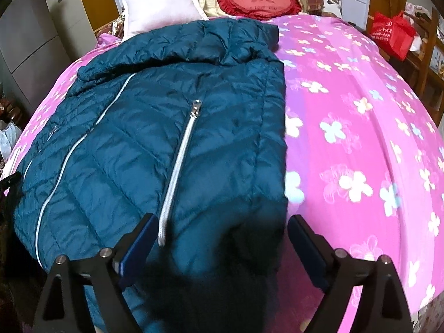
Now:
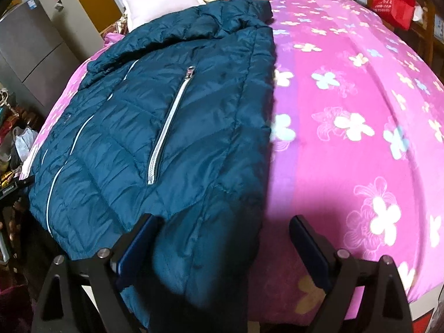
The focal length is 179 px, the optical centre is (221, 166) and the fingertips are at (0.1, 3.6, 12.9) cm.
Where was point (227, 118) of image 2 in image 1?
[244, 182]
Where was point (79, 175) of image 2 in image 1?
[72, 217]
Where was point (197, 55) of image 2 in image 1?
[204, 85]
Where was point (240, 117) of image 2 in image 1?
[258, 184]
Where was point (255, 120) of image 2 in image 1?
[273, 187]
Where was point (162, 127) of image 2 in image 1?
[169, 178]
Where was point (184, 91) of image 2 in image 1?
[191, 133]
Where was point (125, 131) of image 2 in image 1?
[125, 174]
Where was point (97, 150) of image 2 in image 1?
[92, 189]
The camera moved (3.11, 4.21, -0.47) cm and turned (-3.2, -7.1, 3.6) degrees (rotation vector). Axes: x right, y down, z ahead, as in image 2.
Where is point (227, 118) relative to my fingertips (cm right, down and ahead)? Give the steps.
Same point in image 1: (244, 182)
Lens distortion: small
Corrected for the turn = (244, 182) rotated by (3.2, 7.1, -3.6) degrees = (268, 170)
Shift in y = 170 - 118 = 52 px
Pixels from centre = 170 - 166 = 4 px
Depth = (focal length × move down - pixels from centre × move ahead) / shift = (179 × 4.21 - 4 × (-0.47)) / 52 = (753.59 - (-1.88)) / 52 = 755.47 / 52 = 14.5 cm
Right of the camera = (x - centre x) × depth / focal length = (227 - 221) × 14.5 / 179 = 0.5 cm
Down from the camera = (y - centre y) × depth / focal length = (118 - 166) × 14.5 / 179 = -3.9 cm
Offset = (right, down, depth) - fingertips = (0.5, -3.9, 14.5) - (0.1, 3.6, 12.9) = (0.4, -7.5, 1.6) cm
Between the fingers? no
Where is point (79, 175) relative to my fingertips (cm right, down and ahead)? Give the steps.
Same point in image 1: (72, 217)
Lens distortion: too large to triangulate
Estimated depth ≈ 15.8 cm
Right of the camera ≈ -16.5 cm
Down from the camera ≈ 1.0 cm
Offset = (right, down, depth) - fingertips = (-16.5, 1.0, 15.8) - (0.1, 3.6, 12.9) = (-16.6, -2.6, 2.9) cm
Between the fingers? no
